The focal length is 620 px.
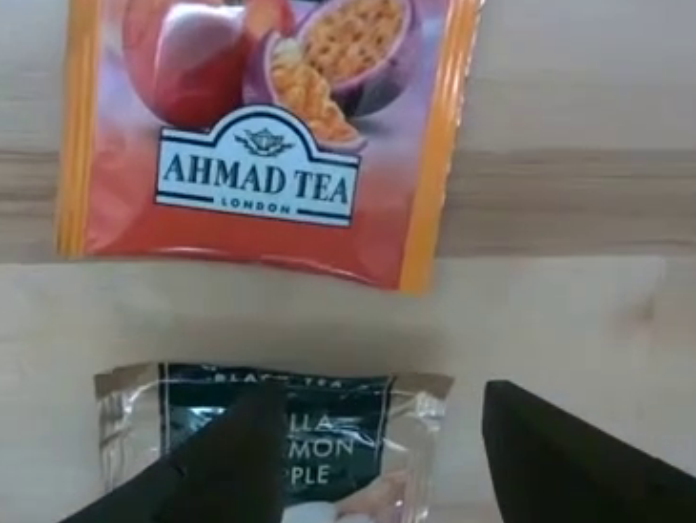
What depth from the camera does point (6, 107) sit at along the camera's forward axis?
0.317ft

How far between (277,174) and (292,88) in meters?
0.014

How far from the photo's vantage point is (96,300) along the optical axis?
0.106 meters

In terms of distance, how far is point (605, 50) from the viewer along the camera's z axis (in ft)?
0.359

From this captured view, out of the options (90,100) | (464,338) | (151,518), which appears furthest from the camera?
(464,338)

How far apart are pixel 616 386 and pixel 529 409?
1.79 inches

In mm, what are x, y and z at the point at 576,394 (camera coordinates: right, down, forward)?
(47, 27, 126)

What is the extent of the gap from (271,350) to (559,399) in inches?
2.35

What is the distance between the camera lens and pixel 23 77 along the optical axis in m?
0.096

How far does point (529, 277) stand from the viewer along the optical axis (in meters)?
0.118

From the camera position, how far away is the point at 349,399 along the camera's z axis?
0.118 m

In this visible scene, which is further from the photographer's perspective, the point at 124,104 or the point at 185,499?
the point at 124,104

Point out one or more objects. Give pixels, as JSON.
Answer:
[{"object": "pale clear-wrapped sachet", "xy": [336, 472]}]

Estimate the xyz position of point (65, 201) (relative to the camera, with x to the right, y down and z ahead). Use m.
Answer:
(-0.046, -0.010, 0.100)

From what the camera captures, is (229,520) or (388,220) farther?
(388,220)

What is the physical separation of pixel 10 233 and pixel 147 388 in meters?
0.035

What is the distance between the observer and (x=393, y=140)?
0.106 m

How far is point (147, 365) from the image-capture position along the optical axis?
0.363 ft
